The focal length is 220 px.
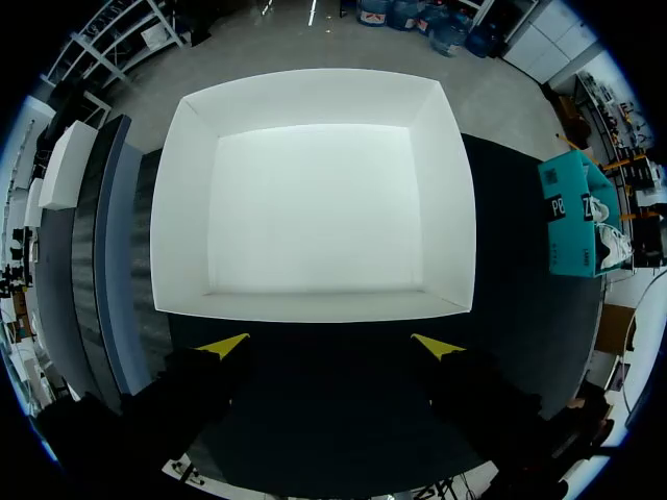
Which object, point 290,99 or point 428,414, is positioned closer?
point 290,99

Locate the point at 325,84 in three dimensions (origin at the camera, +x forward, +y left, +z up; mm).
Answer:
(245, 8, 243)

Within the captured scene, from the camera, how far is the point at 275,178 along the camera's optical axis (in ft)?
1.134

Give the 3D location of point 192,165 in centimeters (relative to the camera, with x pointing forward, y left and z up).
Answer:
(27.8, 22.1, 14.3)

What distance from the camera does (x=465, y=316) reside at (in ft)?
1.142

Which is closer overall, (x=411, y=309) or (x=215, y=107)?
(x=411, y=309)

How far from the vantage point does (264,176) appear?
34.6cm

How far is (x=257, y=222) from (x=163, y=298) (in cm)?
19.3

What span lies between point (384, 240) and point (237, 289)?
0.257m

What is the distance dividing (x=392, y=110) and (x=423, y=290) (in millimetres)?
306

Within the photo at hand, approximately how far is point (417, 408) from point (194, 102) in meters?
0.685

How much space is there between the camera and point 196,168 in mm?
291

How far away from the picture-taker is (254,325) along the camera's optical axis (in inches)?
13.63

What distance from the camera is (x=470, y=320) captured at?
1.141 feet

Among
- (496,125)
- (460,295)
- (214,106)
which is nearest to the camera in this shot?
(460,295)

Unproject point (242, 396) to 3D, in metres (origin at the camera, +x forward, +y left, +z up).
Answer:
(0.345, 0.177, -0.280)

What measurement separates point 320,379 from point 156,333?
1.208 ft

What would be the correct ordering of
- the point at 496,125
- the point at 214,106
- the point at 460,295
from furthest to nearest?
the point at 496,125
the point at 214,106
the point at 460,295

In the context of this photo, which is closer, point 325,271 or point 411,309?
point 411,309

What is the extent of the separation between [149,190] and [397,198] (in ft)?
1.689

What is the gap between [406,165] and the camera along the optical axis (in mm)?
347

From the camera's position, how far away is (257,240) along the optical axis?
1.134 ft

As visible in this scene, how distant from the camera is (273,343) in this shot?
1.135ft
